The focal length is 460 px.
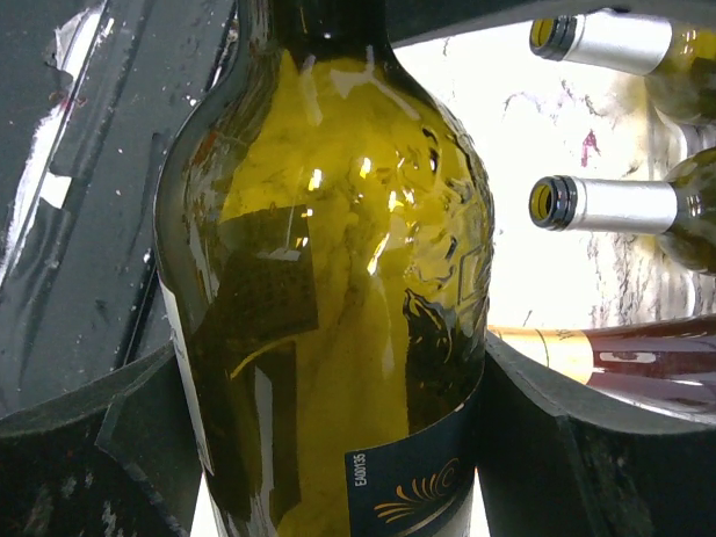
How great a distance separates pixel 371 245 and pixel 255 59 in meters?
0.039

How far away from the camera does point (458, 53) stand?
28.1cm

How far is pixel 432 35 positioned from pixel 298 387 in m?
0.085

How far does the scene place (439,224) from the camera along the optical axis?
79 millimetres

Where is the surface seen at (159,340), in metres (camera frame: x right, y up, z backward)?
(-0.101, -0.036, -0.230)

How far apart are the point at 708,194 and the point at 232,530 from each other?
0.870 feet

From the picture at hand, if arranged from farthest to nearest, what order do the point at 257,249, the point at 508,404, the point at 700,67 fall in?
the point at 700,67 → the point at 508,404 → the point at 257,249

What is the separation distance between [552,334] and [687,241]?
0.094m

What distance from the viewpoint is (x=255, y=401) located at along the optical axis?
0.265 feet

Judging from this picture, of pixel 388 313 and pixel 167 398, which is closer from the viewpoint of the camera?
pixel 388 313

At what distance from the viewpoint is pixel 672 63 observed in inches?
9.74

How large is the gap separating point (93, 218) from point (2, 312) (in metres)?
0.060

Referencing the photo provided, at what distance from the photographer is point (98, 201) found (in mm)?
232

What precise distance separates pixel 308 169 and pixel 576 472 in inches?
2.35

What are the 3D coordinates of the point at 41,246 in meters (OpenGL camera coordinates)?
(-0.156, 0.011, -0.224)

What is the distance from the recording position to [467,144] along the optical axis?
0.294 ft

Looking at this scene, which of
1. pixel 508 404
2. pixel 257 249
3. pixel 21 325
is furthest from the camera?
pixel 21 325

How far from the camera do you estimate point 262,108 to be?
0.251 ft

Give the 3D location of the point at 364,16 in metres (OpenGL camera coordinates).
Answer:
(0.001, 0.043, -0.078)

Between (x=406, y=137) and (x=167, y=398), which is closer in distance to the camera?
(x=406, y=137)

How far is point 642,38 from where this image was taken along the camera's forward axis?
9.46 inches

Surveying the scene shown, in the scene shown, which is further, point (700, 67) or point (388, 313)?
point (700, 67)

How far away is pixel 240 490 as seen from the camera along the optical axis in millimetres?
92
